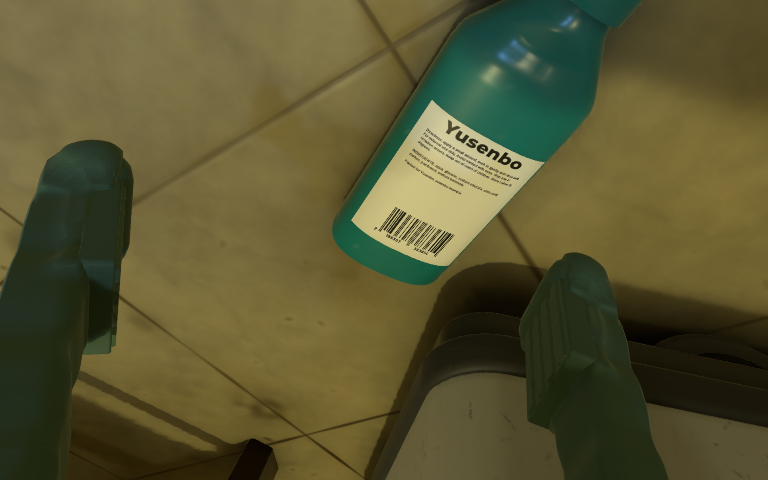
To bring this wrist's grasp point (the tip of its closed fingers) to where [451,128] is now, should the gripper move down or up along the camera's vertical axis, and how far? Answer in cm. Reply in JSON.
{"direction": "up", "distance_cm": 5.4}

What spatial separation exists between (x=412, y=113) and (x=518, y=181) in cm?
6.4

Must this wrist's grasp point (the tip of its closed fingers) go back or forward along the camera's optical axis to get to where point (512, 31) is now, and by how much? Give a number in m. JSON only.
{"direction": "forward", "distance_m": 0.089}

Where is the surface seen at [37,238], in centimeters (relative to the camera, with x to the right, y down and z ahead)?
(-5.9, 0.0, 9.2)

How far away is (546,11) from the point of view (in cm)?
21.8

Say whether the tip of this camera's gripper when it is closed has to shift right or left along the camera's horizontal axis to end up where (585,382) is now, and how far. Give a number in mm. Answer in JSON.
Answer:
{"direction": "right", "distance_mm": 49}

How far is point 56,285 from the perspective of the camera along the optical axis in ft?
0.272

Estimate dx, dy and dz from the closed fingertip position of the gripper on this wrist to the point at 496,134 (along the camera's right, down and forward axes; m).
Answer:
(0.062, -0.051, 0.114)

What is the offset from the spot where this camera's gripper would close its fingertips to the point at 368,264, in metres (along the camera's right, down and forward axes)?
(0.000, 0.012, 0.183)

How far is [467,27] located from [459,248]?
0.402 feet

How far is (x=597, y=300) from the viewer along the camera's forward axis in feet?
0.417

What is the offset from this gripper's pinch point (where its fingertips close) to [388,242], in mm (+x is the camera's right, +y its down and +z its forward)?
(12, -1, 168)

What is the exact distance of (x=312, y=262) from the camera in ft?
1.262

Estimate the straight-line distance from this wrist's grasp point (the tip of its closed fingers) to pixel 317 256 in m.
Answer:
0.248

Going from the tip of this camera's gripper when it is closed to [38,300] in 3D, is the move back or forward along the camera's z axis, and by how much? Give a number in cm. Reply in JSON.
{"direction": "back", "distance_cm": 5.6}

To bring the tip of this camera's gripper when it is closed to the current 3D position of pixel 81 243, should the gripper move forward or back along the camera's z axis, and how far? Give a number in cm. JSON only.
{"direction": "back", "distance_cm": 4.4}

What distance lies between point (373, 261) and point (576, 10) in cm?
16.8

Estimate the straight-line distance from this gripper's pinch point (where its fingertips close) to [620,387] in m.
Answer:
0.069

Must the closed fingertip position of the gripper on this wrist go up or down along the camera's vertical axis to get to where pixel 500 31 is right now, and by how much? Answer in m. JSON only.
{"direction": "up", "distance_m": 0.090}

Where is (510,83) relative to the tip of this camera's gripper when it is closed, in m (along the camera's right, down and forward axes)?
(0.064, -0.070, 0.097)
